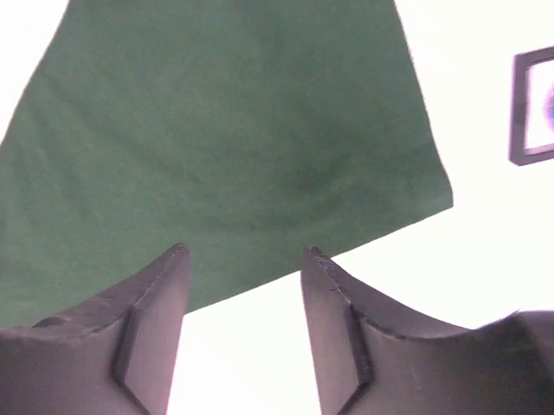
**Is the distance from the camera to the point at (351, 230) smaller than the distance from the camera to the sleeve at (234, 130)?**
No.

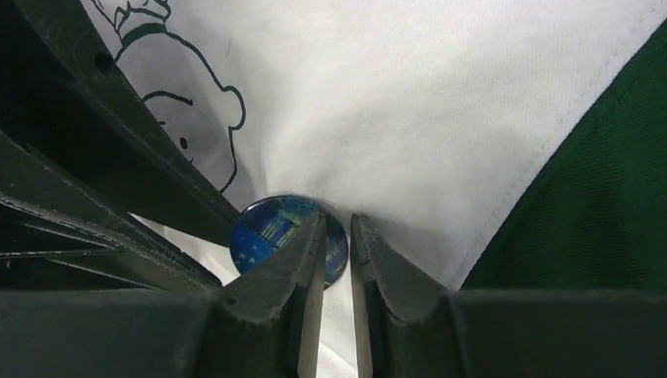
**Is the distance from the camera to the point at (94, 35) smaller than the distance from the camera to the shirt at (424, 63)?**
No.

